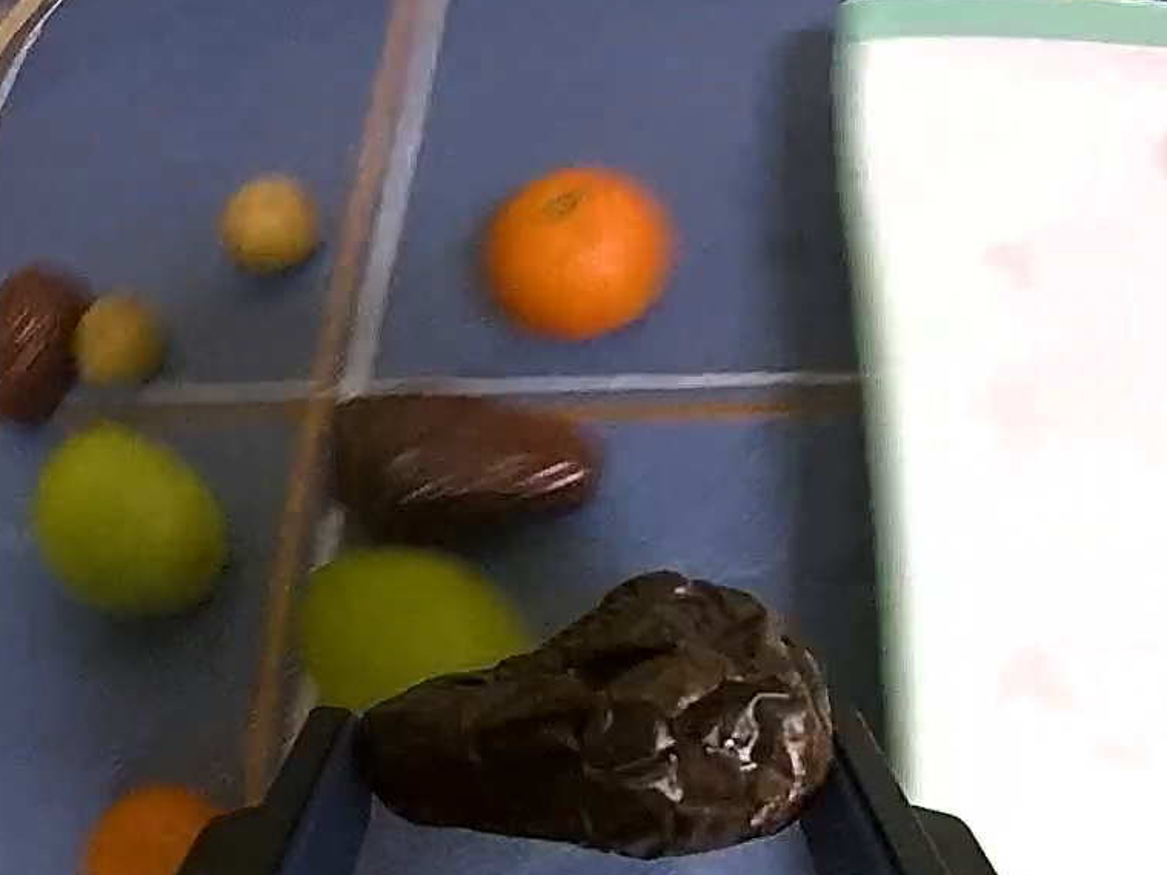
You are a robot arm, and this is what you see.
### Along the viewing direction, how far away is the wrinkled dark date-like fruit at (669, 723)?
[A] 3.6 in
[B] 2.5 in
[A] 3.6 in

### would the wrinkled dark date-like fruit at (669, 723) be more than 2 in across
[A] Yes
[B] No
[B] No

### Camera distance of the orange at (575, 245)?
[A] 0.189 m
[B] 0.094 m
[A] 0.189 m

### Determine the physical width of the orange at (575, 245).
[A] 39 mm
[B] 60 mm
[A] 39 mm

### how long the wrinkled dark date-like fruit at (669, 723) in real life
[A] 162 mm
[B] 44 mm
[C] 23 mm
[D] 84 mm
[B] 44 mm

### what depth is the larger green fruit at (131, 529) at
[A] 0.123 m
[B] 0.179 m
[B] 0.179 m

